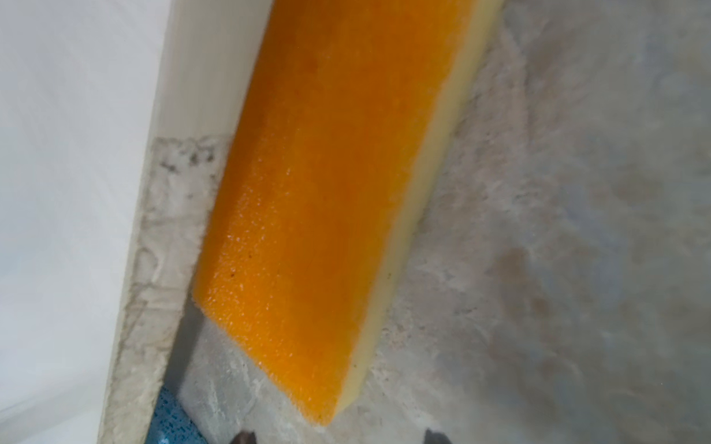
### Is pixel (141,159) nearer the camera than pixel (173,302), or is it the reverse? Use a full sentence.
Pixel (141,159) and pixel (173,302) differ in depth, and the closer of them is pixel (141,159).

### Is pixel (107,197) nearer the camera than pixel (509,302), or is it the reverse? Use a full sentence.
Pixel (107,197) and pixel (509,302) differ in depth, and the closer of them is pixel (107,197).

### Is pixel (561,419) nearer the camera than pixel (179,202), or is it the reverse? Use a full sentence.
Pixel (561,419) and pixel (179,202) differ in depth, and the closer of them is pixel (179,202).

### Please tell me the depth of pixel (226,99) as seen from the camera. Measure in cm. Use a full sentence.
Pixel (226,99) is at a depth of 6.4 centimetres.

